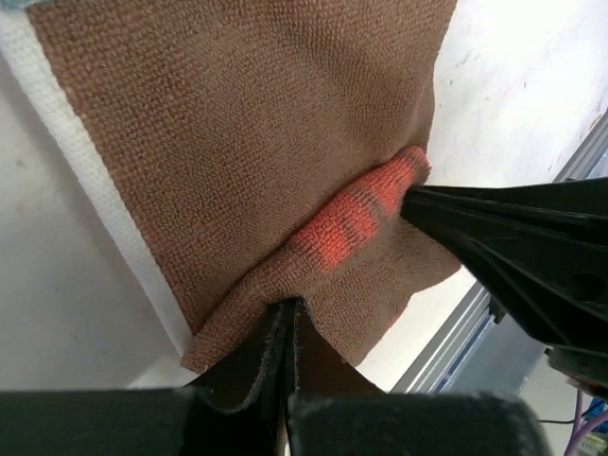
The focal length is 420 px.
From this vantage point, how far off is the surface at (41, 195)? About 96 mm
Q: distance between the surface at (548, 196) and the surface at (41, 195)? About 139 mm
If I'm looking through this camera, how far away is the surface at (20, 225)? About 95 mm
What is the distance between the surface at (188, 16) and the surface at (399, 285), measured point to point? About 134 mm
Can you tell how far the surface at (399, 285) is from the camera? About 181 mm
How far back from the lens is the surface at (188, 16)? About 88 mm
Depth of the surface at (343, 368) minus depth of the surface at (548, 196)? About -42 mm
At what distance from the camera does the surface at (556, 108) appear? About 363 mm
